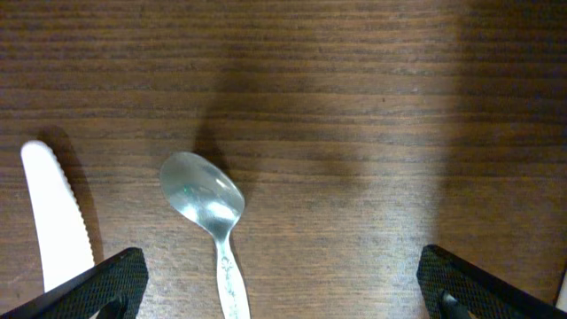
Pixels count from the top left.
**Question:** The metal spoon is to the right of the end effector, true?
[1] No
[2] Yes
**Answer:** [1]

**Question:** Looking down the gripper's axis, how far ahead of the tips is the white knife at pixel x=66, y=252? Roughly is fine.
**Answer:** 2 cm

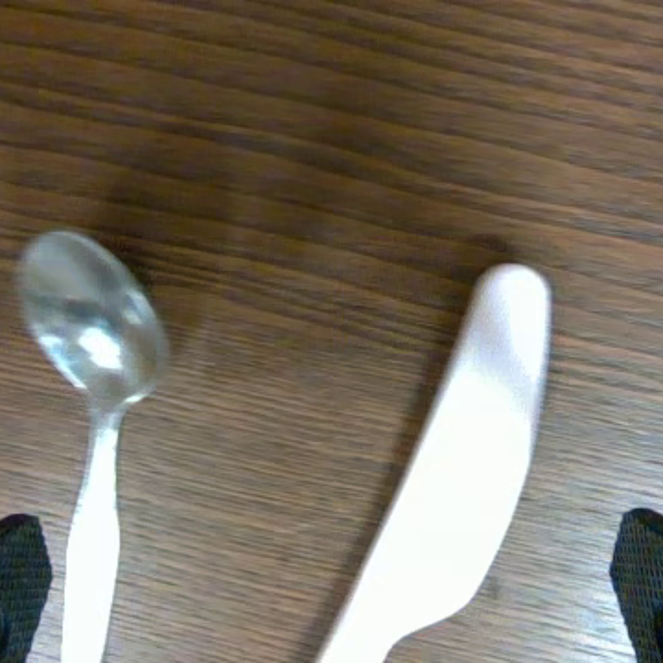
**Question:** The metal spoon at pixel x=94, y=323 is to the right of the end effector, true?
[1] Yes
[2] No
**Answer:** [2]

**Question:** Looking down the gripper's axis, how far ahead of the tips is the metal spoon at pixel x=94, y=323? Roughly is fine.
**Answer:** 2 cm

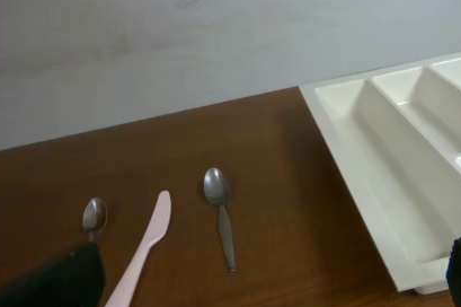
**Question:** The small silver metal spoon at pixel x=95, y=211 is to the right of the end effector, true?
[1] No
[2] Yes
**Answer:** [1]

**Question:** Looking down the gripper's axis, how far ahead of the tips is the small silver metal spoon at pixel x=95, y=211?
[1] 25 cm
[2] 73 cm
[3] 42 cm
**Answer:** [1]

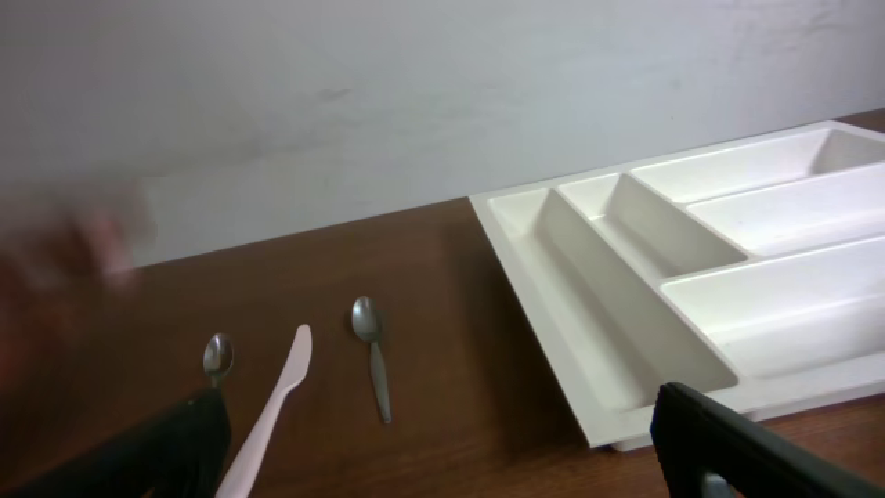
**Question:** The metal spoon at pixel x=364, y=318 is to the right of the end effector, true?
[1] Yes
[2] No
**Answer:** [2]

**Question:** Looking down the gripper's axis, how far ahead of the tips is the metal spoon at pixel x=364, y=318?
[1] 26 cm
[2] 50 cm
**Answer:** [1]

